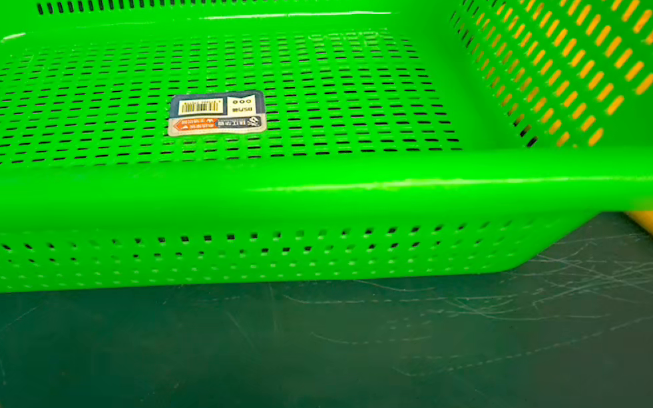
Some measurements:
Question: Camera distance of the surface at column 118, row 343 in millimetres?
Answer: Approximately 168 millimeters

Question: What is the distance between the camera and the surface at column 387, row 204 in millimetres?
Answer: Approximately 116 millimeters

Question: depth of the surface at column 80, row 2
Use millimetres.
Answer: Approximately 260 millimeters

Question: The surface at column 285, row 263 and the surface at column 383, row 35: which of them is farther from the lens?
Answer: The surface at column 383, row 35

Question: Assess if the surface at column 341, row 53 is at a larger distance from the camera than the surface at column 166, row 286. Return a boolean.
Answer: True

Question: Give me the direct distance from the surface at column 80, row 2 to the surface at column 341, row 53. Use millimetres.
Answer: Approximately 177 millimeters

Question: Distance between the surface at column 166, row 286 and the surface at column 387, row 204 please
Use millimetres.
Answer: Approximately 110 millimeters

